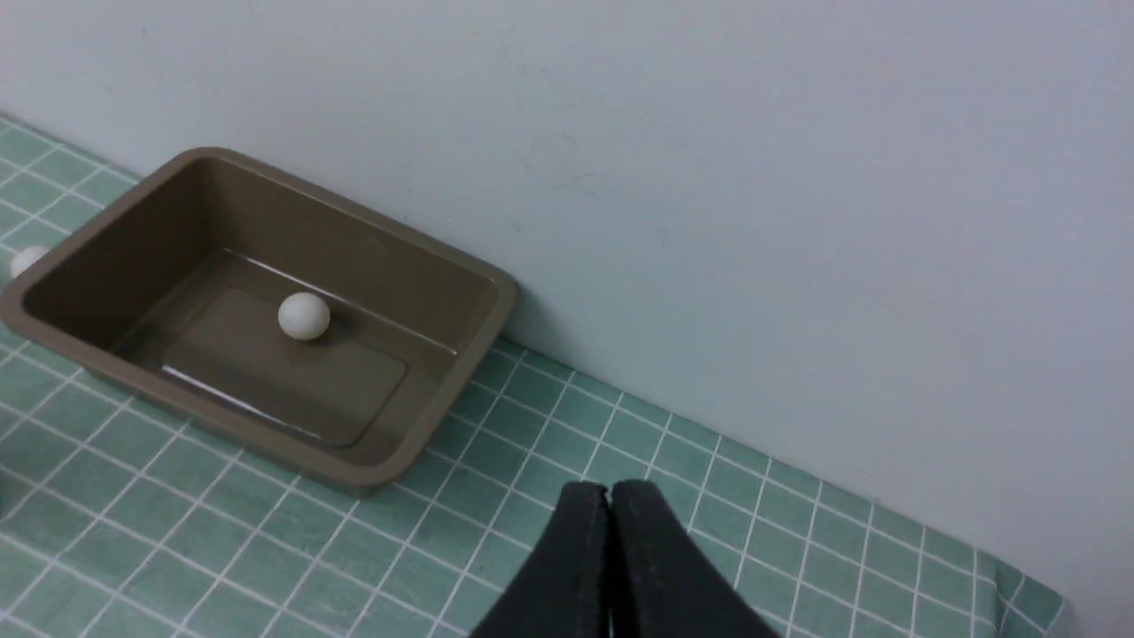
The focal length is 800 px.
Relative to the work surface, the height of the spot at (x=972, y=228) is 30 cm.
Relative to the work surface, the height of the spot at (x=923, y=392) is 15 cm.
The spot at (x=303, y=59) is 20 cm above the work surface.
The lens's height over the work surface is 57 cm.
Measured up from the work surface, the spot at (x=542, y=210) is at 16 cm.
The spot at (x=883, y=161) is 32 cm above the work surface.
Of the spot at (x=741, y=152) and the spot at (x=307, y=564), the spot at (x=741, y=152) is higher.
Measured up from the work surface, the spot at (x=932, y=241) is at 28 cm.
